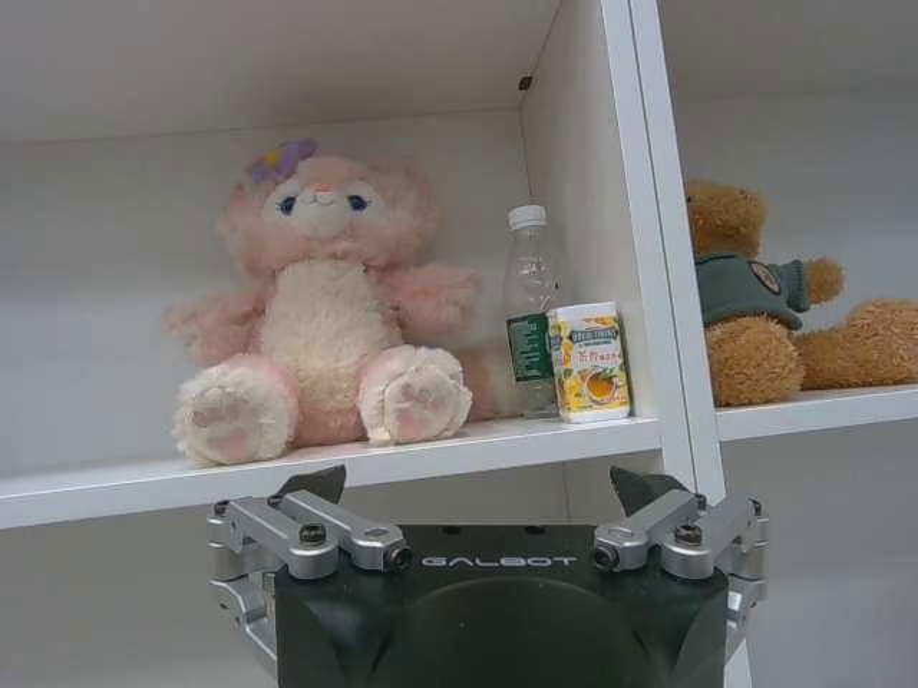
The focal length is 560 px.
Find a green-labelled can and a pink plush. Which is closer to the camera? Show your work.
Green-labelled can: pixel (587, 360), depth ≈ 37.8 cm
Pink plush: pixel (324, 308), depth ≈ 43.3 cm
Depths: 37.8 < 43.3
Closer to the camera: green-labelled can
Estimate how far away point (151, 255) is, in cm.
55.6
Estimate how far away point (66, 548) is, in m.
0.530
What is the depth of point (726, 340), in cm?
38.0
